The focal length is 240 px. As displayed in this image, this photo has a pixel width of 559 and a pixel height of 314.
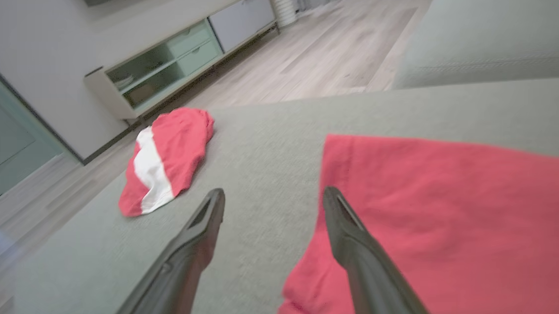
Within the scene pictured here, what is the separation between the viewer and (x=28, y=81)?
4.995ft

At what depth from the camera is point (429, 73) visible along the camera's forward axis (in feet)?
1.405

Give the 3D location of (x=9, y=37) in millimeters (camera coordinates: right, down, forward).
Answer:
(-1704, -766, 1430)

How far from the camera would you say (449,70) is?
409mm

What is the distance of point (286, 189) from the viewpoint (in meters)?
0.229

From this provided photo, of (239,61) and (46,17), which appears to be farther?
(239,61)

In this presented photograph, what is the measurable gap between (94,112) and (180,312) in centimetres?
229.9

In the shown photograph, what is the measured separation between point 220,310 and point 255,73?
6.673ft

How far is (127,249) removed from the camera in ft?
0.833

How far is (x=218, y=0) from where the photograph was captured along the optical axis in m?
2.611

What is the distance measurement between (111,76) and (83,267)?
6.461ft

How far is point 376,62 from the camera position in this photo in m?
1.345

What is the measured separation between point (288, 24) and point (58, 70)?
2.533m

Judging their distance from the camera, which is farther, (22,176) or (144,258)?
(22,176)

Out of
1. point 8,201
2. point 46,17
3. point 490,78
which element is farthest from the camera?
point 8,201

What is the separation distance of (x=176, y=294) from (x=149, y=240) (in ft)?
0.753

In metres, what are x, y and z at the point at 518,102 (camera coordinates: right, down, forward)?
(0.215, -0.049, 0.222)

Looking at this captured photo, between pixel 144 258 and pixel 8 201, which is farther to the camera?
pixel 8 201

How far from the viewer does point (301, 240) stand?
0.587 ft

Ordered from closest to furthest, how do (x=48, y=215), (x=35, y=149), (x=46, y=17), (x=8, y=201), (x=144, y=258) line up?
(x=144, y=258), (x=48, y=215), (x=46, y=17), (x=8, y=201), (x=35, y=149)

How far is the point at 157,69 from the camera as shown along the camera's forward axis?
191.4 cm

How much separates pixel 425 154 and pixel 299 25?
3200mm

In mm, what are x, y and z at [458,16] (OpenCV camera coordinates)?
(344, -272, 487)
